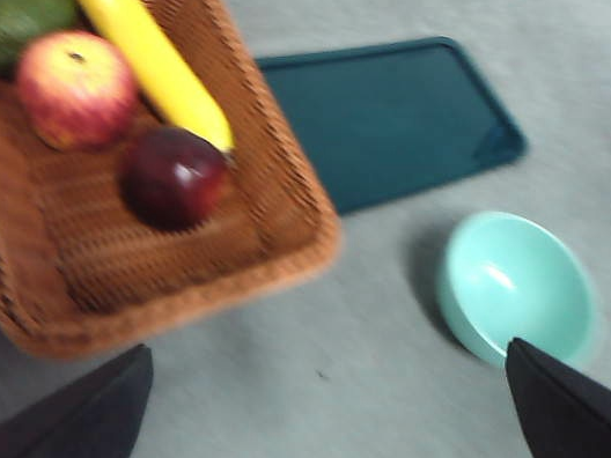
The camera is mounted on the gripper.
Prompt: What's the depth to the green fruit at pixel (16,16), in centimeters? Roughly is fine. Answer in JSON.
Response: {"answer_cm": 35}

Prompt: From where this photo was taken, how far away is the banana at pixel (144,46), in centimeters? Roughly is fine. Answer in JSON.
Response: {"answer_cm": 37}

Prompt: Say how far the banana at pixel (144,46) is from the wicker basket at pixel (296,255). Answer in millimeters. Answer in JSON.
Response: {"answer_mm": 182}

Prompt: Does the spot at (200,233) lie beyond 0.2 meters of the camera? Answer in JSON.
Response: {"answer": true}

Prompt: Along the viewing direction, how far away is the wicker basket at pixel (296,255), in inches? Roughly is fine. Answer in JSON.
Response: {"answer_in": 13}

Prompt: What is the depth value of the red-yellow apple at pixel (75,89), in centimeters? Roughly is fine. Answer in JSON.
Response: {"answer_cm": 32}

